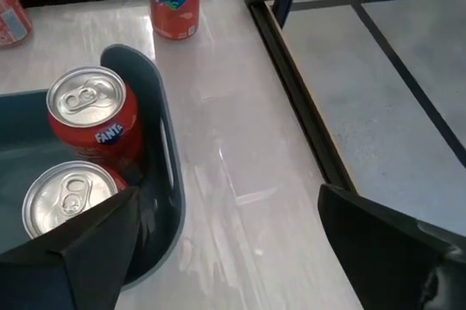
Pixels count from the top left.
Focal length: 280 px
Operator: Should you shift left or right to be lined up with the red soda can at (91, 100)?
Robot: left
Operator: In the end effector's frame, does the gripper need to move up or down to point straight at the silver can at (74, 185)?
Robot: down
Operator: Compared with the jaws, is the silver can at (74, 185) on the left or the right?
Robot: left
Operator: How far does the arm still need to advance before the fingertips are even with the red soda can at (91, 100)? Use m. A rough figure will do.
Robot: 0.10 m
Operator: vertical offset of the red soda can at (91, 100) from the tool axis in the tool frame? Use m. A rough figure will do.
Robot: up by 0.02 m
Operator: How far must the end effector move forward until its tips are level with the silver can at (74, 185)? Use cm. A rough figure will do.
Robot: 6 cm
